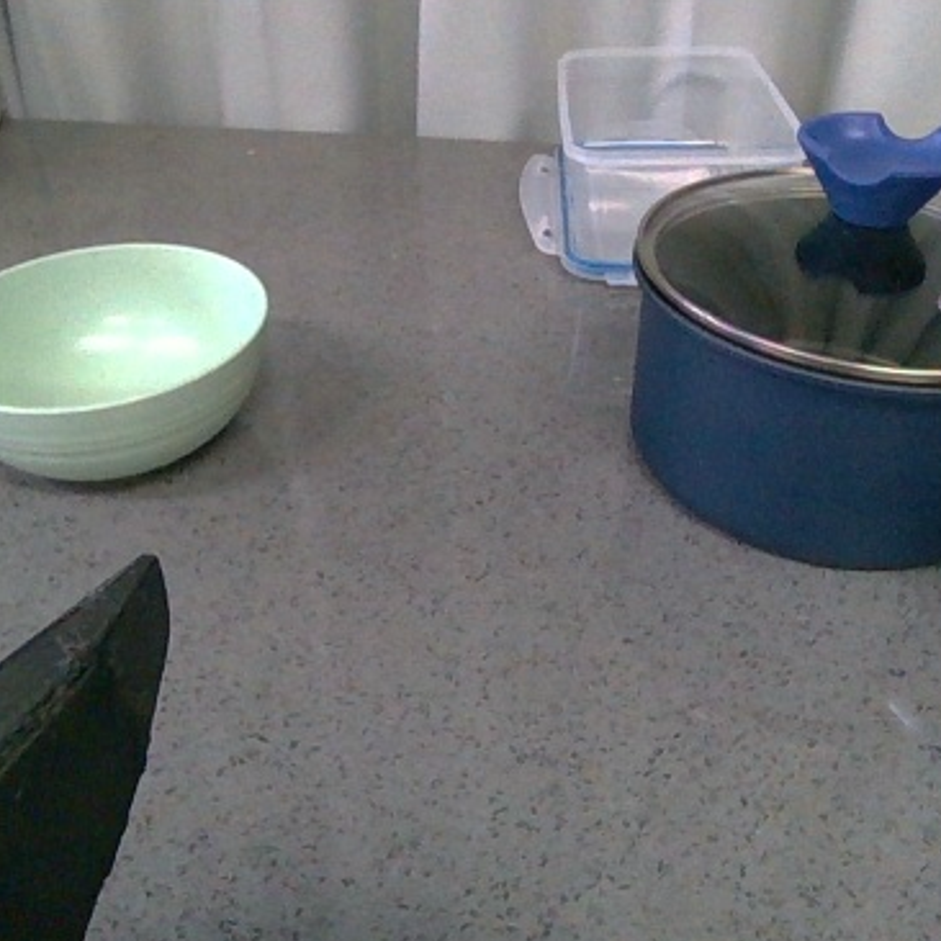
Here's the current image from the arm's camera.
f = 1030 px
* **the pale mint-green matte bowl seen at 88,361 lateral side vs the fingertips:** left
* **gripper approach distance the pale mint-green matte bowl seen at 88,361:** 0.32 m
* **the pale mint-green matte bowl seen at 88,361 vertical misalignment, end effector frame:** 0.17 m down
